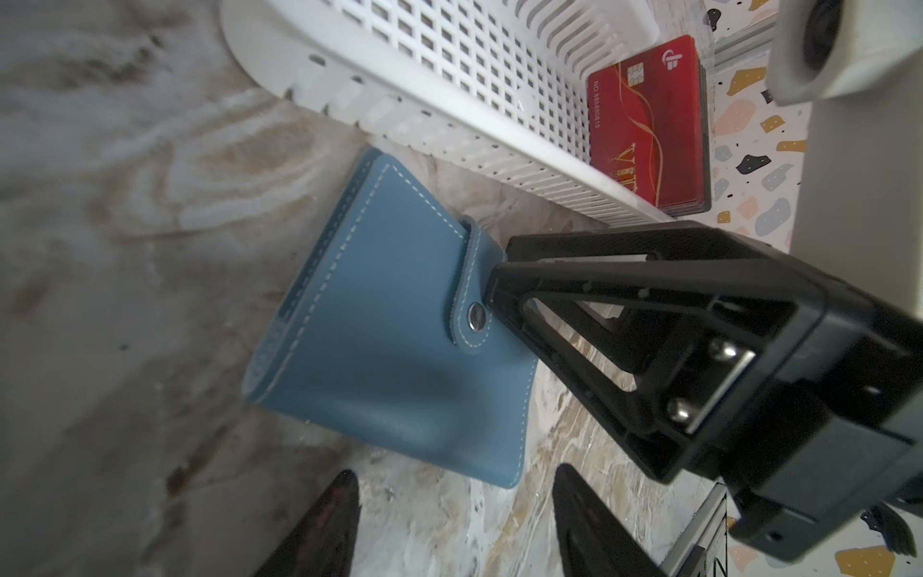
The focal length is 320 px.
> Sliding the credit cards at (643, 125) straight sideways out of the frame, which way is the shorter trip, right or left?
right
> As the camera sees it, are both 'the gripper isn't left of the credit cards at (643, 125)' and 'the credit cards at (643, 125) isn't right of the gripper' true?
no
